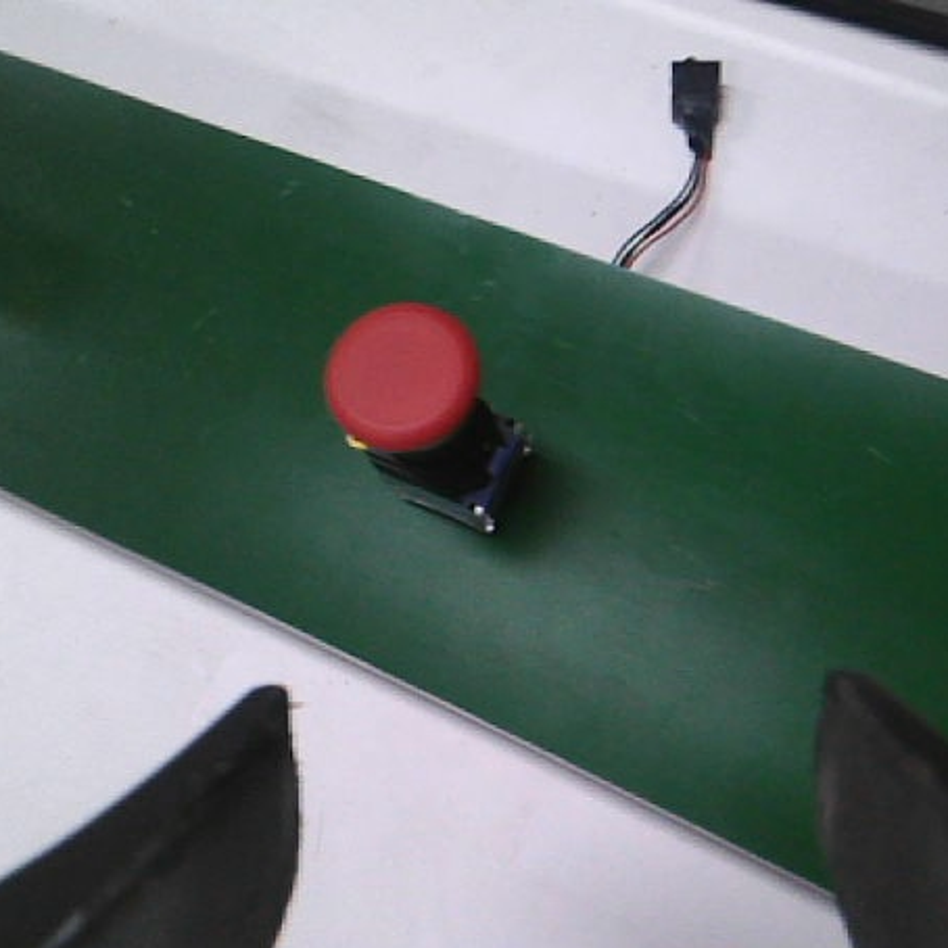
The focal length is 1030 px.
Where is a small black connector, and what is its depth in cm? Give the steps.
Pixel: (696, 78)
Opposite edges: (696, 59), (696, 155)
Apparent size = 155 - 59 = 96 px
Real size ≈ 4.0 cm
Depth = focal length · real size / apparent size = 1030 · 4.0 / 96 = 42.9 cm
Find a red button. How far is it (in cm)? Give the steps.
Pixel: (404, 366)
Opposite edges: (326, 376), (479, 376)
Apparent size = 479 - 326 = 153 px
Real size ≈ 3.5 cm
Depth = focal length · real size / apparent size = 1030 · 3.5 / 153 = 23.6 cm
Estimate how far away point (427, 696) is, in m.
0.29
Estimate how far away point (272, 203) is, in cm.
35.2
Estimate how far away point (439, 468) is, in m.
0.26
